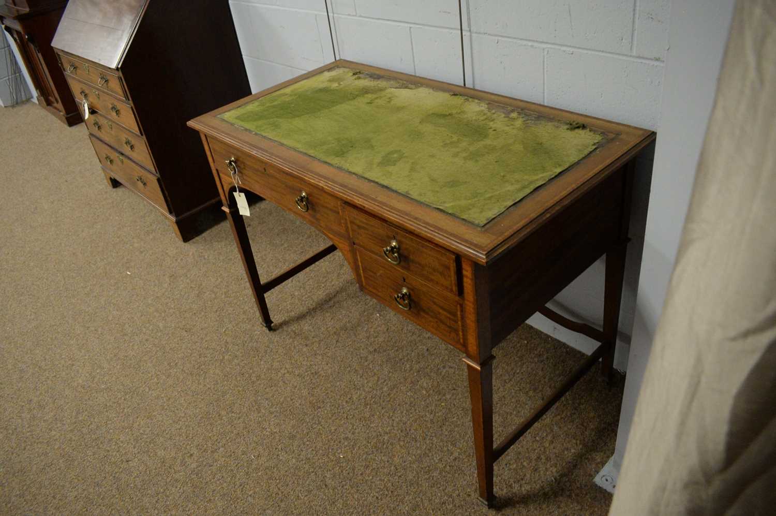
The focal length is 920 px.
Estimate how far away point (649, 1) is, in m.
2.31
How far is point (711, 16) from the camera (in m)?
1.87
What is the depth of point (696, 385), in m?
0.93
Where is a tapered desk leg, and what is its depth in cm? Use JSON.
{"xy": [482, 424], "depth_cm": 241.9}
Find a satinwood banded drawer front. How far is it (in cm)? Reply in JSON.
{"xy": [278, 187], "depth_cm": 268.4}
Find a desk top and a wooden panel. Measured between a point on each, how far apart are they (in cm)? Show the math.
Desk top: pixel (421, 215), depth ≈ 218.1 cm
Wooden panel: pixel (553, 257), depth ≈ 234.1 cm
Offset across the image ≈ 35.5 cm
Depth offset = 234.1 − 218.1 = 16.0 cm
Distance = √(offset across the image² + depth offset²) = √(35.5² + 16.0²) = 38.9 cm
